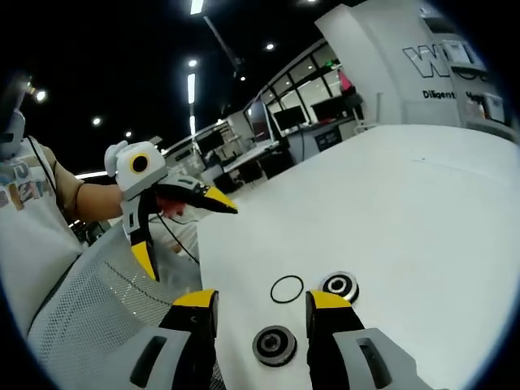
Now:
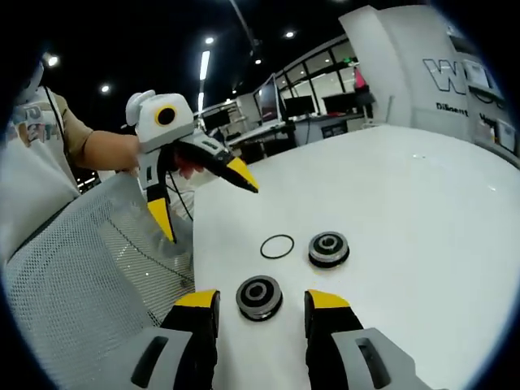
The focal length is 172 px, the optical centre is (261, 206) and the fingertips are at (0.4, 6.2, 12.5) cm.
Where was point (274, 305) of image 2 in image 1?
[289, 353]
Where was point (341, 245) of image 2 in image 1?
[351, 286]
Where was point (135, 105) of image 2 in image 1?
[111, 156]
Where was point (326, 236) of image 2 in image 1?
[334, 277]
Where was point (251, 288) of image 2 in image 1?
[266, 340]
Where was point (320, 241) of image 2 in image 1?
[329, 284]
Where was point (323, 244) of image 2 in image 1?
[333, 288]
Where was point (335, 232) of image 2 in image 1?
[343, 272]
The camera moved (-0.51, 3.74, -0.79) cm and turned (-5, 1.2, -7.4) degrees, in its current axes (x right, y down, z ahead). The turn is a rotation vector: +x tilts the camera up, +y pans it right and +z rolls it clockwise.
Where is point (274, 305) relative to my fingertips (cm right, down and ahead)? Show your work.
Match in image 1: (289, 353)
Lens distortion: too large to triangulate
Depth by eye ≈ 12.7 cm
Right of the camera ≈ 1.1 cm
Down from the camera ≈ 8.3 cm
From the fingertips = (right, down, depth) - fingertips = (1.1, 8.3, 12.7) - (0.4, 6.2, 12.5) = (0.7, 2.1, 0.2) cm
Is that point where the fingertips would close? no
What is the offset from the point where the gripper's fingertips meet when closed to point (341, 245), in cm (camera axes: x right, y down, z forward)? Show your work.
Match in image 1: (351, 286)
Lens distortion: too large to triangulate
Depth by eye ≈ 15.7 cm
Right of the camera ≈ 8.0 cm
Down from the camera ≈ 4.0 cm
From the fingertips = (right, down, depth) - fingertips = (8.0, 4.0, 15.7) - (0.4, 6.2, 12.5) = (7.6, -2.2, 3.2) cm
Is that point where the fingertips would close? no
